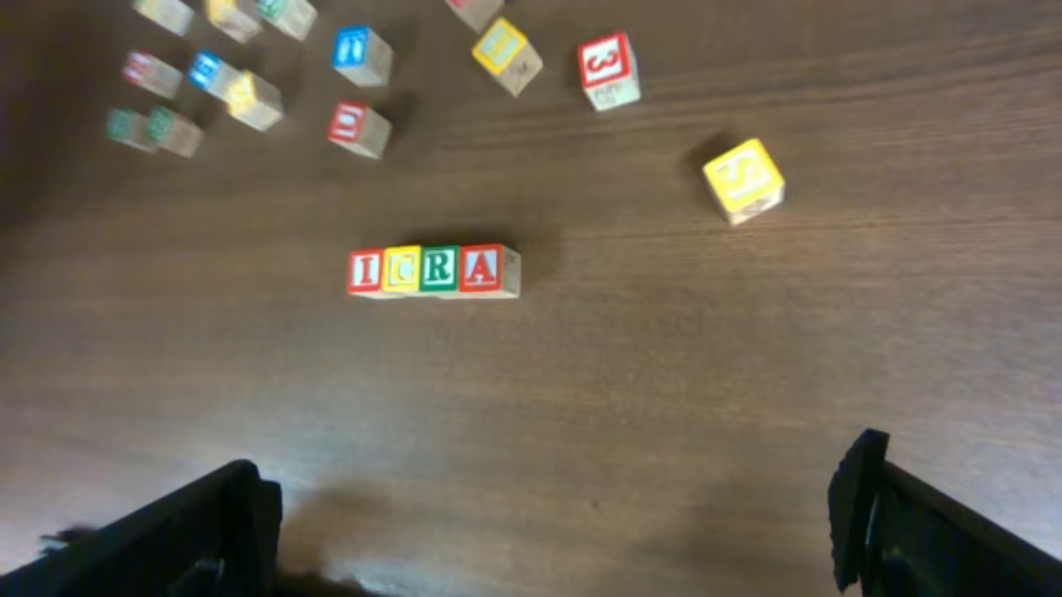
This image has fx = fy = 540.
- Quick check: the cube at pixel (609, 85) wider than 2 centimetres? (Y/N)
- Y.
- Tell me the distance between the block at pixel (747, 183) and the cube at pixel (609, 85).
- 10 centimetres.
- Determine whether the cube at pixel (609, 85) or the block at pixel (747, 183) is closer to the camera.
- The block.
